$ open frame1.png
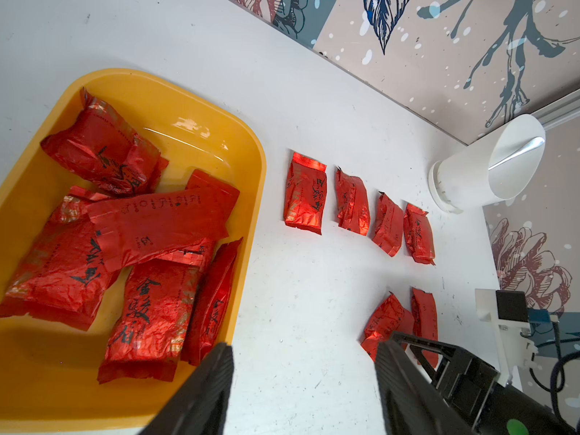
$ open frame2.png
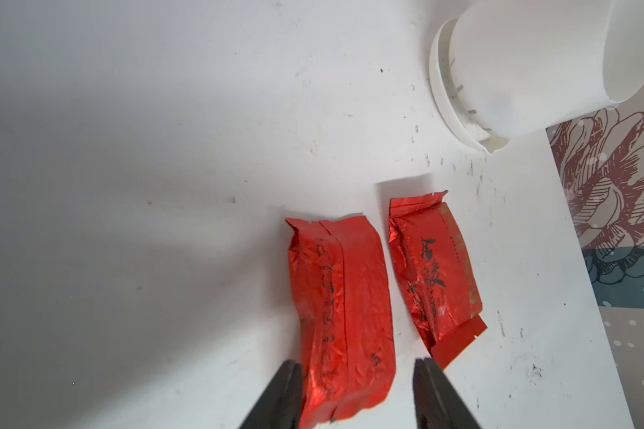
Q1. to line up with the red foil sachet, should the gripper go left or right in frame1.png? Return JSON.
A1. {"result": "left"}

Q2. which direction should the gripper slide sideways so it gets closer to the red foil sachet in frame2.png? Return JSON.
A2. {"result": "right"}

